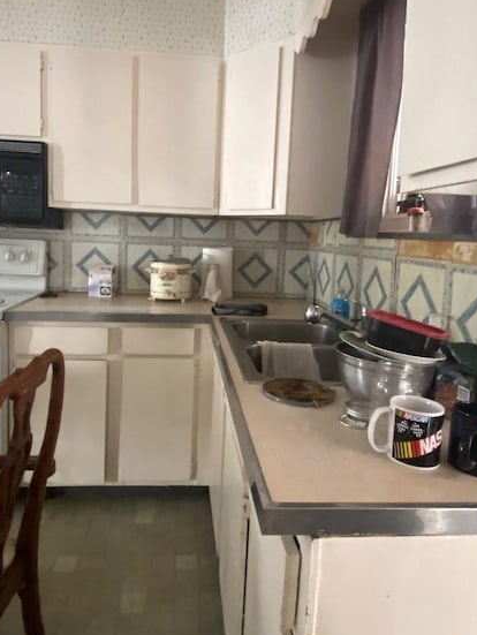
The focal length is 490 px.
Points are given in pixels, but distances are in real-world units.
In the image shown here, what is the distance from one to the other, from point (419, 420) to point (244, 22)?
206 cm

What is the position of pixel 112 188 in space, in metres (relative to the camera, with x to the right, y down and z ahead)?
(-0.61, -0.63, 2.33)

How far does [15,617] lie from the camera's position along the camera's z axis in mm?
1692

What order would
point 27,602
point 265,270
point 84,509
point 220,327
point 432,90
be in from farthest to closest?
point 265,270, point 84,509, point 220,327, point 27,602, point 432,90

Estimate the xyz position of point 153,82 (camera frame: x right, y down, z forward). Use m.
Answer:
(-0.40, -1.12, 2.25)

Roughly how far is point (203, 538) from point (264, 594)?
127 cm

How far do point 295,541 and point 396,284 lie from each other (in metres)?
1.09

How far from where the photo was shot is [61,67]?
2.21 metres

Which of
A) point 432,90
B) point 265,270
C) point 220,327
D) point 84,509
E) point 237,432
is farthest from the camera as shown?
point 265,270

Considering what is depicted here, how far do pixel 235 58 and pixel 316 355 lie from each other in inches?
56.7

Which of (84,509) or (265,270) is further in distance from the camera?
(265,270)

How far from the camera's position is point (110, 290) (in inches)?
96.6

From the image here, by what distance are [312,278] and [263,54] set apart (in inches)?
45.3

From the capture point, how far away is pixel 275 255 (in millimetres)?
2710

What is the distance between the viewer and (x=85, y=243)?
8.56ft

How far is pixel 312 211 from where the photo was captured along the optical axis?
217cm

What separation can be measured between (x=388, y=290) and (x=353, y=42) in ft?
3.67

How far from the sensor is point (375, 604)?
749 mm

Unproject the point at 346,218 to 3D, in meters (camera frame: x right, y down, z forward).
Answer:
(0.42, -0.40, 1.96)

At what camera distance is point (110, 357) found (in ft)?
7.20

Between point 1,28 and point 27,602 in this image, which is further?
point 1,28

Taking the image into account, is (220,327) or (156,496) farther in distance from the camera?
(156,496)

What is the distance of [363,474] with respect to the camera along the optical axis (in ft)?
2.76
